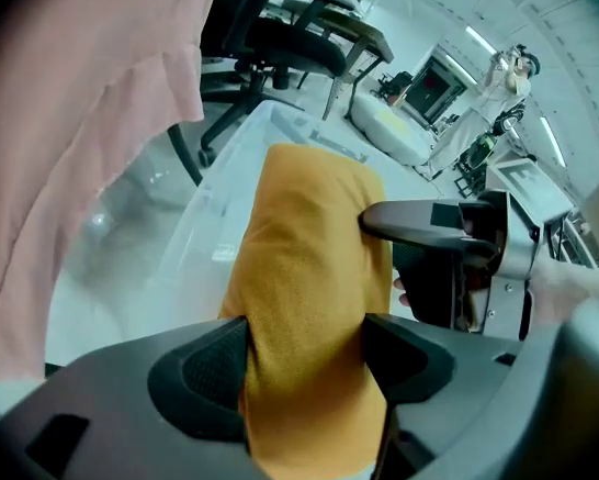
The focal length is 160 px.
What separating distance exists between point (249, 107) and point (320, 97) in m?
1.20

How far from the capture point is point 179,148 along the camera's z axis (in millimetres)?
286

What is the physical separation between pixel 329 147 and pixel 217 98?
0.59 m

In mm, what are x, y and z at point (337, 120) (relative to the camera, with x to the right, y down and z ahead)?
(304, -988, 1164)

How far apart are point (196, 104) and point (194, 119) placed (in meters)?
0.02

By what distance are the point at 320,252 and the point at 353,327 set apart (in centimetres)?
4.5

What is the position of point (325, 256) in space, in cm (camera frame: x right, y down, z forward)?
(1.4, 0.9, 8.8)

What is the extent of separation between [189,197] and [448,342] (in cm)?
58.7

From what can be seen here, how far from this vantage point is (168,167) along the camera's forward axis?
45.3 cm

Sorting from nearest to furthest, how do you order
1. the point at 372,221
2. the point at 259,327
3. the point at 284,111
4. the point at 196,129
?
1. the point at 259,327
2. the point at 372,221
3. the point at 284,111
4. the point at 196,129

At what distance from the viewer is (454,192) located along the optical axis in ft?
6.49

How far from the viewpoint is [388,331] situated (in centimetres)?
6.2

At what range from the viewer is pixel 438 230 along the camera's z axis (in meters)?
0.09

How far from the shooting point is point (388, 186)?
46.1cm

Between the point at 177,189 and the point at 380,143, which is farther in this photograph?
the point at 380,143

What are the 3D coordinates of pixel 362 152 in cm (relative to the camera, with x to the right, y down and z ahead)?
(17.0, -23.9, 39.9)

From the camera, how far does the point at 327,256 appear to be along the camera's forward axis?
8.8 cm

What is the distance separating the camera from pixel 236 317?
78mm

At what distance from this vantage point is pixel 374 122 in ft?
3.36

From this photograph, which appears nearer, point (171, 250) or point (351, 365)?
point (351, 365)

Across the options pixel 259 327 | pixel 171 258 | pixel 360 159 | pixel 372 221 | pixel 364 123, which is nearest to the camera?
pixel 259 327

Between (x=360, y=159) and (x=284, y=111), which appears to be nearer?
(x=284, y=111)

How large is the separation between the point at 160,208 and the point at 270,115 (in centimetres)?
39.9
